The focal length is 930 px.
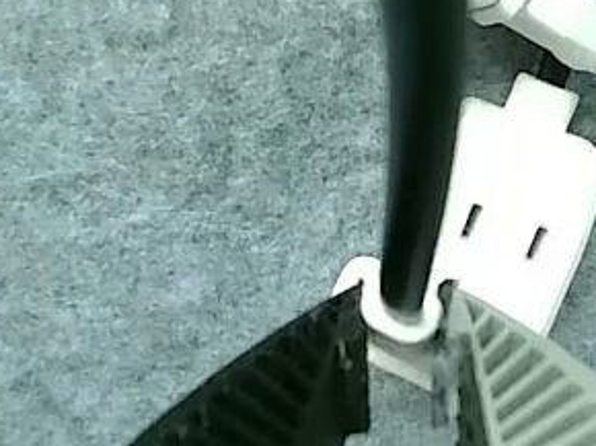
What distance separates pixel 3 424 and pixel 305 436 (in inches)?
3.98

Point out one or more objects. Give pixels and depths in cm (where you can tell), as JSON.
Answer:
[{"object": "white plug", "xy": [401, 327]}, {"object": "socket", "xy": [527, 214], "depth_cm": 15.1}]

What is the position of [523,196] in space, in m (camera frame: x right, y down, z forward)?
(0.037, -0.004, 0.151)

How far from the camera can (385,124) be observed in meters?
0.17

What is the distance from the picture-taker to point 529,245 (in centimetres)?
15.2

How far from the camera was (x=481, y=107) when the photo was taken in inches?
6.00

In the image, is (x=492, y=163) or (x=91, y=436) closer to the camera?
(x=492, y=163)

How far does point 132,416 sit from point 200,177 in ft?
0.16

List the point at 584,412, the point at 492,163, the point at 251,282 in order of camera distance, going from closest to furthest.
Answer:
the point at 584,412 → the point at 492,163 → the point at 251,282

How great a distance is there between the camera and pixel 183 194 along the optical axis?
0.17 meters

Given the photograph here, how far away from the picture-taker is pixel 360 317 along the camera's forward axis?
0.429 ft

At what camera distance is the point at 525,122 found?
151mm

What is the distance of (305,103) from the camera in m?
0.17

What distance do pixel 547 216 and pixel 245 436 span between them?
7.0 cm

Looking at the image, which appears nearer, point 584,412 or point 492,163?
point 584,412

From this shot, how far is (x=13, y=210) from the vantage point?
0.18m

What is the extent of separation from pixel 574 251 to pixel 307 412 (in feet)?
0.21

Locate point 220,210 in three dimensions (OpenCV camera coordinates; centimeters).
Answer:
(-1.4, -0.2, 17.4)
